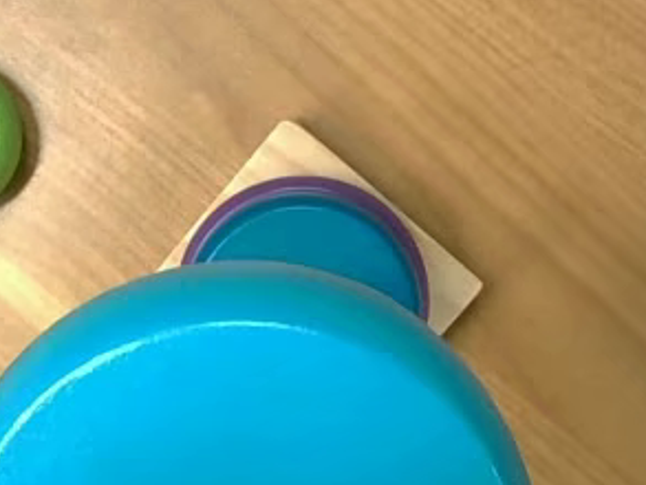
Say which is more distant from the camera: the surface at (x=360, y=195) or the surface at (x=437, y=459). Answer: Seen from the camera, of the surface at (x=360, y=195) and the surface at (x=437, y=459) the further one is the surface at (x=360, y=195).
I'm trying to figure out if the surface at (x=547, y=457) or the surface at (x=345, y=433) is closer to the camera. Which? Answer: Depth-wise, of the surface at (x=547, y=457) and the surface at (x=345, y=433), the nearer is the surface at (x=345, y=433).
Can you tell how much farther the camera is from the surface at (x=532, y=100) than from the surface at (x=404, y=464) (cm)? A rough figure will do. Answer: Relative to the camera, the surface at (x=532, y=100) is deeper than the surface at (x=404, y=464) by 22 cm.
How far is the surface at (x=278, y=197) from where the picture was taken (cm)? A rough figure will do. Answer: The surface at (x=278, y=197) has a depth from the camera of 24 cm.
How far is the surface at (x=437, y=459) away from the surface at (x=345, y=433) (cm)? A rough figure will do. Answer: The estimated distance from the surface at (x=345, y=433) to the surface at (x=437, y=459) is 1 cm.
